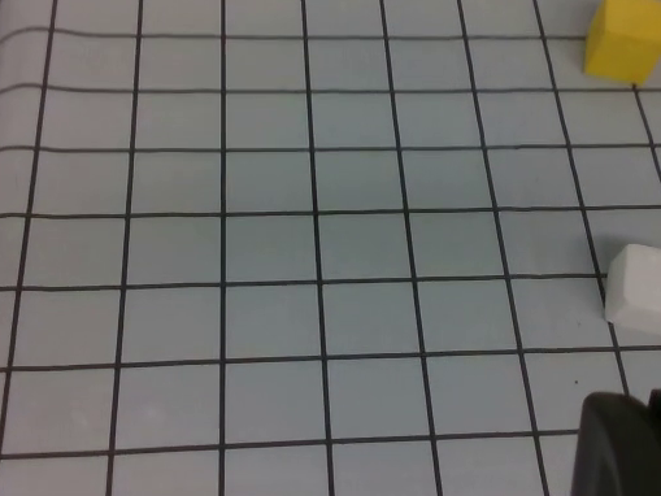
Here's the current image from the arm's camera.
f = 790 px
Question: how far away is pixel x=618, y=400 from the camera in this shot
Report lengths in cm.
Answer: I'd say 11.1 cm.

Question: Which object has the greater depth, pixel x=616, y=1 or pixel x=521, y=483?
Answer: The more distant is pixel x=616, y=1.

Question: Give the 3D distance separating pixel x=314, y=182 and pixel x=618, y=400. Report lengths in cm.
Answer: ~34.1 cm

Question: What is the depth value of pixel x=411, y=99 (cm)?
Answer: Close to 47.7 cm.

Question: How far off is pixel x=411, y=99 from pixel x=616, y=1 (cm)?
Answer: That's roughly 13.6 cm.

